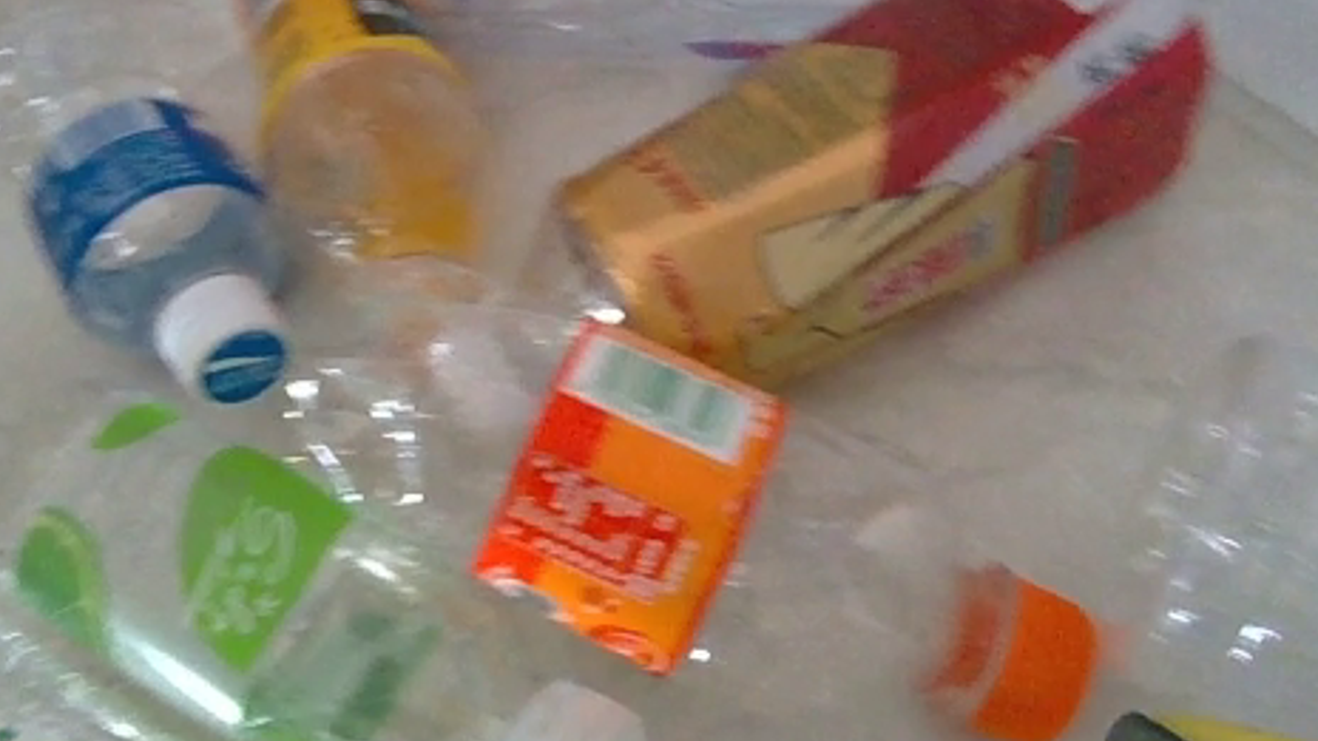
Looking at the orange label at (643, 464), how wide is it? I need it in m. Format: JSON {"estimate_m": 0.041}
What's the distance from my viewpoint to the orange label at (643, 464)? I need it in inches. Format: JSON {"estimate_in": 7.8}
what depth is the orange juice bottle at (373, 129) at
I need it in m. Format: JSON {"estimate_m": 0.298}
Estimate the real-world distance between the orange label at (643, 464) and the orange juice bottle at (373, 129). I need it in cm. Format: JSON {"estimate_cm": 14.2}
